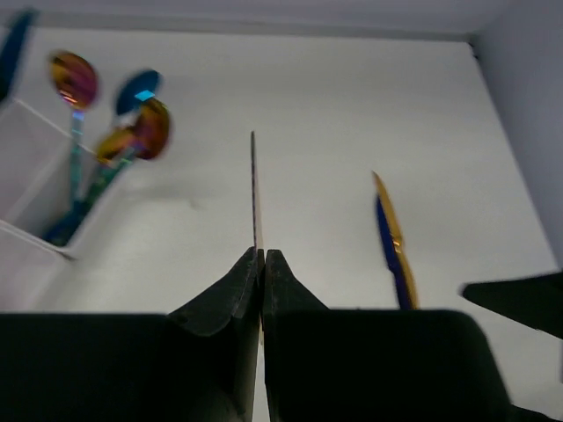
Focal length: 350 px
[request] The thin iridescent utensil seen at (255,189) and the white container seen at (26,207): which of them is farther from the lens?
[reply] The thin iridescent utensil
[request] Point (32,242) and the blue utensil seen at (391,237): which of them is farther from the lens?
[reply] The blue utensil seen at (391,237)
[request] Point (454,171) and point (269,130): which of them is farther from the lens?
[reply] Point (454,171)
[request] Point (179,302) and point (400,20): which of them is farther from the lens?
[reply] Point (400,20)
